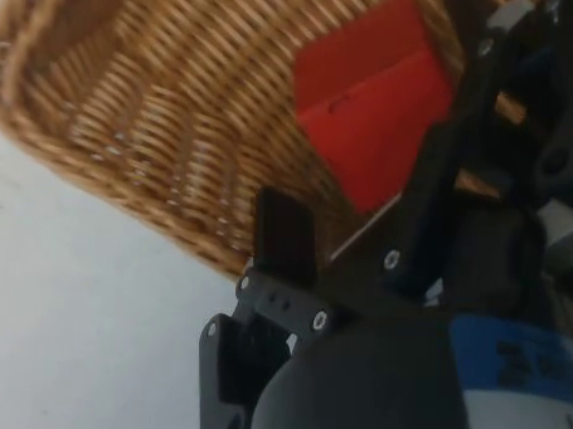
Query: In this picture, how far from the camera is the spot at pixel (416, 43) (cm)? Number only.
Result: 24.5
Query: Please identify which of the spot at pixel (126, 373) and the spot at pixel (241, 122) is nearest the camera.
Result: spot at pixel (241, 122)
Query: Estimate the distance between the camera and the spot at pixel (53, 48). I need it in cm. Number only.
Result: 25.9
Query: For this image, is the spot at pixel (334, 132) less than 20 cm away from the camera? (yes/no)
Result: No.
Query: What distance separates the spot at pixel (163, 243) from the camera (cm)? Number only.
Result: 38.3
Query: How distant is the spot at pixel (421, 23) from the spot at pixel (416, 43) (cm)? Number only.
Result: 1.2
